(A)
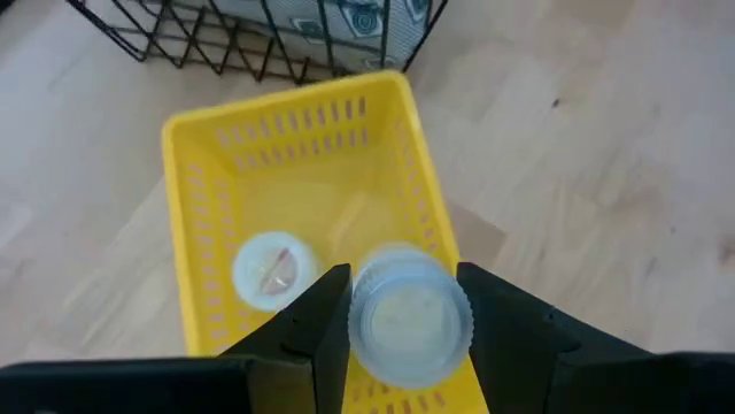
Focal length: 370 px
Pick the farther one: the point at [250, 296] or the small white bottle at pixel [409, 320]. point at [250, 296]
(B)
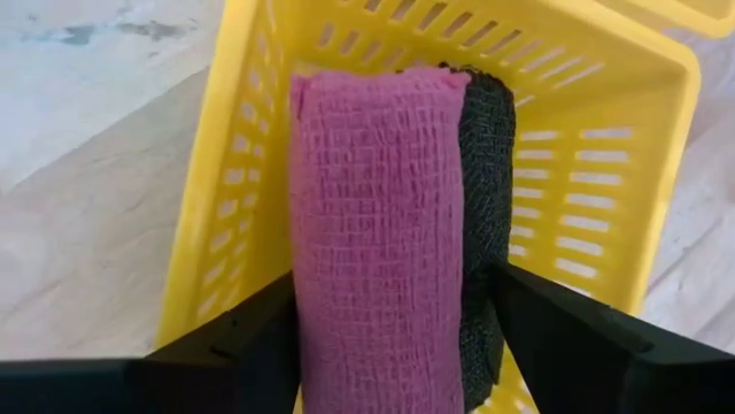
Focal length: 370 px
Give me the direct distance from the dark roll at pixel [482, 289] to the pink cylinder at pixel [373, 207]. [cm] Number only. 4.7
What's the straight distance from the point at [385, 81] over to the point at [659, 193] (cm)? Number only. 7.7
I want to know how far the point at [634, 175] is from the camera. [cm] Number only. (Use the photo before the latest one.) 21.1
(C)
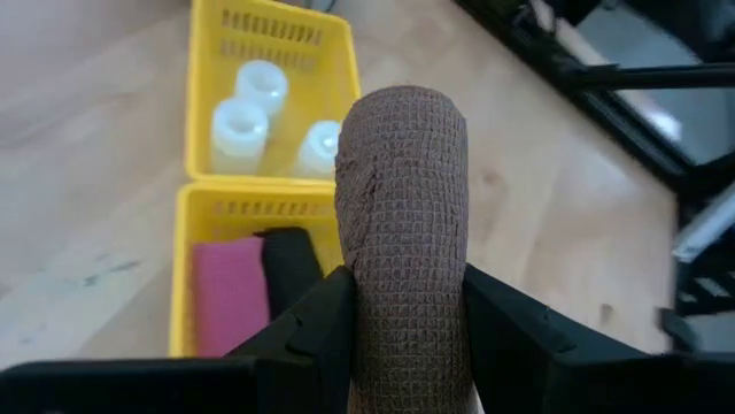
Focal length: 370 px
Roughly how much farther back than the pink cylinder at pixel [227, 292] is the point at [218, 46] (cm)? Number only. 9.9
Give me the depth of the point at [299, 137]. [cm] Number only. 29.7
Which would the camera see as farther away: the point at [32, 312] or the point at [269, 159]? point at [269, 159]
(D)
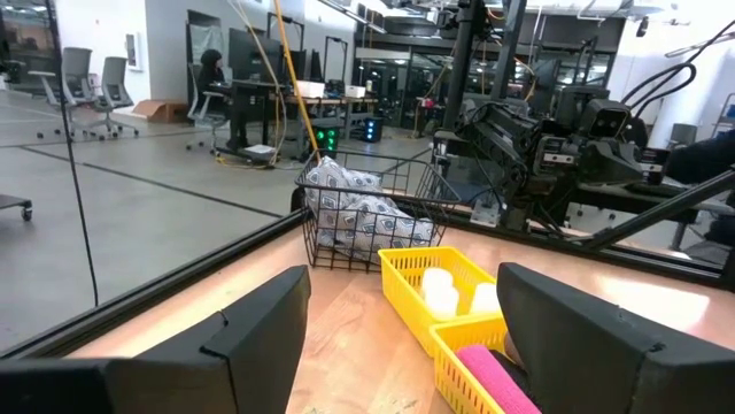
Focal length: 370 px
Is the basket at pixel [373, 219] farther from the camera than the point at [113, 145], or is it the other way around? point at [113, 145]
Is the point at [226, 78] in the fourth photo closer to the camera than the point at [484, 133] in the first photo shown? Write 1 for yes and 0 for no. 0
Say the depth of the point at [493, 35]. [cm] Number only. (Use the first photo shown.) 23.0
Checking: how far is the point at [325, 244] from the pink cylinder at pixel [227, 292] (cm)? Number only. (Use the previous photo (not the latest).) 8.7
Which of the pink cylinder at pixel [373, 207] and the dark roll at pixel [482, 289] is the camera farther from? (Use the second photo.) dark roll
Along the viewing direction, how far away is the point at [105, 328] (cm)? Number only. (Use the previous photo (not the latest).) 20.0
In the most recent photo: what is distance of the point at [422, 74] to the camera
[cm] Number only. 491.6
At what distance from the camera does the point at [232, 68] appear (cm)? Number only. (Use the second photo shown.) 6.7
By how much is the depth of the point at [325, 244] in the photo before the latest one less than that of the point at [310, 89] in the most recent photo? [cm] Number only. 417.3
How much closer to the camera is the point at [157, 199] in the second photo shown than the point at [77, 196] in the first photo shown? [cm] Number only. 9.6
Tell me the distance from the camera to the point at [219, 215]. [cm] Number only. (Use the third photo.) 21.2
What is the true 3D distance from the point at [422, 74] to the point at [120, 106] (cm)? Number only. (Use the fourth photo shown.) 405.6
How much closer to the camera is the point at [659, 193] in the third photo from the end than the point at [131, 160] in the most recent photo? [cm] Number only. 386.0
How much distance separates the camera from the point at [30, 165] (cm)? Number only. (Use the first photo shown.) 21.0
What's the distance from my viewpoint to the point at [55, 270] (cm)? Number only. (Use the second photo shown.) 10.5
